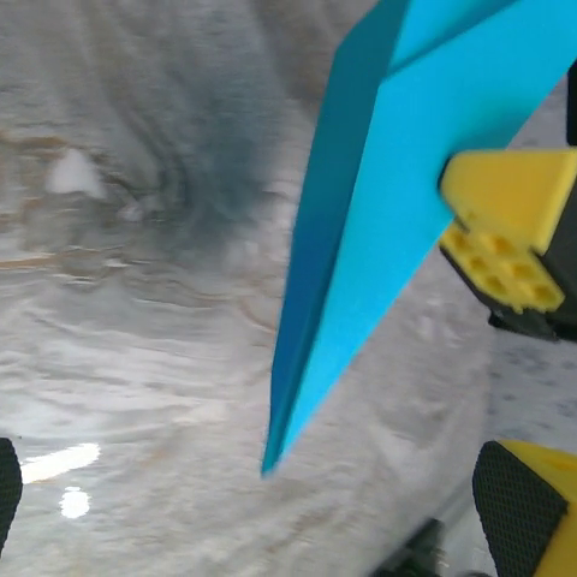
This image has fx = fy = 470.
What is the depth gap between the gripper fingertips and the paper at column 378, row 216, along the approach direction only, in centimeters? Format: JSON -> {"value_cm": 8.2}
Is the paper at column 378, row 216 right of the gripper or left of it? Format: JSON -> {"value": "right"}
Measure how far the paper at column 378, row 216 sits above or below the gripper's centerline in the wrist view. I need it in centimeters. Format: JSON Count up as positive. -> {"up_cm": 2.6}
